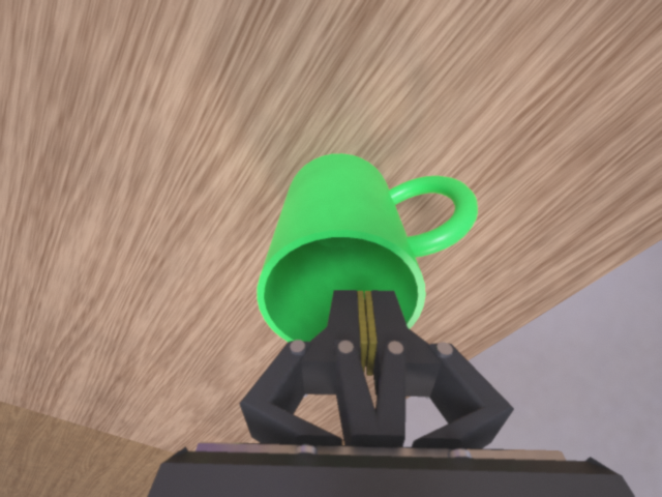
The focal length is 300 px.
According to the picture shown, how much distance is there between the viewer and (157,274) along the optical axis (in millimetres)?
250

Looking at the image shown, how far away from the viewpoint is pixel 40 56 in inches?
6.56

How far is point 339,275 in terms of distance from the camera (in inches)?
7.86

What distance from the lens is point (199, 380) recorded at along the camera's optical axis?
0.331 meters

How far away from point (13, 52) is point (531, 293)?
1.264 ft

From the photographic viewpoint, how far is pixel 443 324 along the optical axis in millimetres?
279

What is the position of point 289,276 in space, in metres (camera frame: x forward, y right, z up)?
(0.173, -0.024, -0.016)

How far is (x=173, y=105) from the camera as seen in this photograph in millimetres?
179

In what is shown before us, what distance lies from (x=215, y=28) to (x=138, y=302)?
226 millimetres

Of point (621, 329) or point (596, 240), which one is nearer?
point (596, 240)

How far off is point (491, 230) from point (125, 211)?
26.9cm

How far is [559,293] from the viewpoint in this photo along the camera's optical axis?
25.7 centimetres

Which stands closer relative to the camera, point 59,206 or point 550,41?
point 550,41

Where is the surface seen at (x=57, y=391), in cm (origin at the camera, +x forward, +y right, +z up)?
(34.6, -31.4, -16.5)

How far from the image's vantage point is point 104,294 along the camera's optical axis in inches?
10.35

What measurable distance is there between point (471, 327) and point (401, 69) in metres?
0.226

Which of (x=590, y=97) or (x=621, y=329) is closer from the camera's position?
(x=590, y=97)

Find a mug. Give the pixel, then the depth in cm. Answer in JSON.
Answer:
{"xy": [350, 263], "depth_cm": 21.0}
